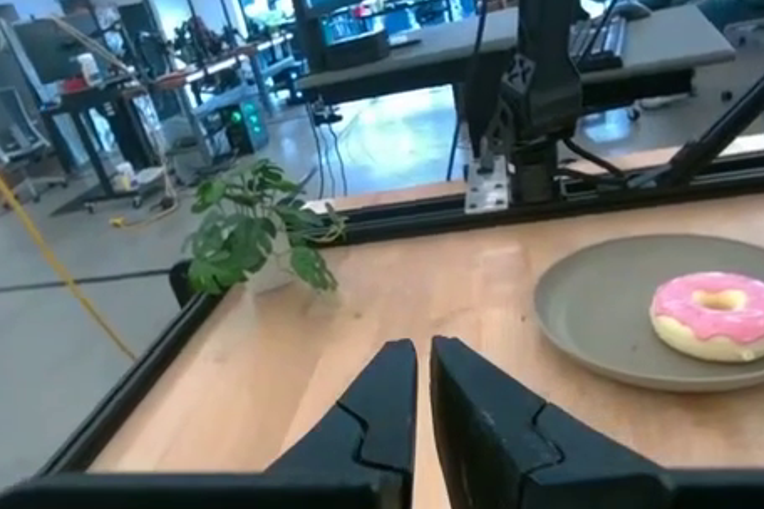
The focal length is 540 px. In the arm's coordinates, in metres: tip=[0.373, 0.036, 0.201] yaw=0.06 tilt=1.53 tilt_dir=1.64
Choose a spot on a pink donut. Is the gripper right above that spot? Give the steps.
Pink donut: at (717, 313)
Going straight down, the gripper lands: below the image
Offset right in the image: about 0.194 m
Offset up in the image: about 0.223 m
Image right, in the arm's axes = (cos(yaw), sin(yaw)) = (cos(0.06), sin(0.06)) = (0.998, 0.060)
Image up, in the arm's axes = (-sin(yaw), cos(yaw)) = (-0.060, 0.998)
Move = offset right * image right + offset up * image up = 0.194 * (0.998, 0.060) + 0.223 * (-0.060, 0.998) = (0.180, 0.234) m
Target = tip + move = (0.373, 0.036) + (0.180, 0.234) = (0.553, 0.270) m
Length of the move = sqrt(0.180^2 + 0.234^2) = 0.295 m
Lined up (within 0.02 m)? 0.295 >= 0.02, so no
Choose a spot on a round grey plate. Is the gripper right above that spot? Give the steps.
Round grey plate: at (580, 308)
Going straight down, the gripper lands: below the image
Offset right in the image: about 0.129 m
Offset up in the image: about 0.301 m
Image right, in the arm's axes = (cos(yaw), sin(yaw)) = (cos(0.06), sin(0.06)) = (0.998, 0.060)
Image up, in the arm's axes = (-sin(yaw), cos(yaw)) = (-0.060, 0.998)
Move = offset right * image right + offset up * image up = 0.129 * (0.998, 0.060) + 0.301 * (-0.060, 0.998) = (0.111, 0.308) m
Target = tip + move = (0.373, 0.036) + (0.111, 0.308) = (0.484, 0.344) m
Length of the move = sqrt(0.111^2 + 0.308^2) = 0.327 m
Lined up (within 0.02 m)? 0.327 >= 0.02, so no
